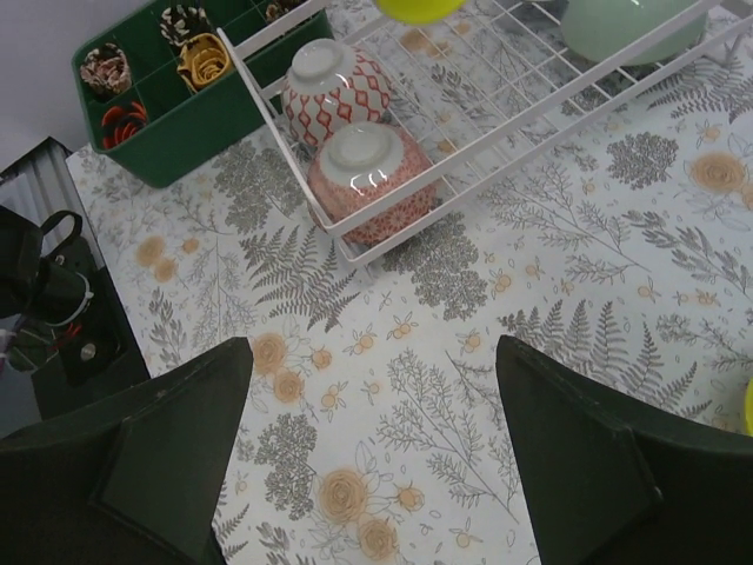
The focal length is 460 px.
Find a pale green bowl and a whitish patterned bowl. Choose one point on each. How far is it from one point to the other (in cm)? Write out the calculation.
Pale green bowl: at (597, 26), depth ~ 40.3 cm
Whitish patterned bowl: at (335, 87), depth ~ 42.7 cm
Gap across the image ~ 23.6 cm
Depth gap = 42.7 - 40.3 = 2.4 cm
Distance = sqrt(gap across the image**2 + depth gap**2) = sqrt(23.6**2 + 2.4**2) = 23.7 cm
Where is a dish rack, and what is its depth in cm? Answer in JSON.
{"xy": [482, 118], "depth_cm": 47.8}
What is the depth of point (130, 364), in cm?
48.0
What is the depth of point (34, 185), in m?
0.657
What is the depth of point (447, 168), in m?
0.344
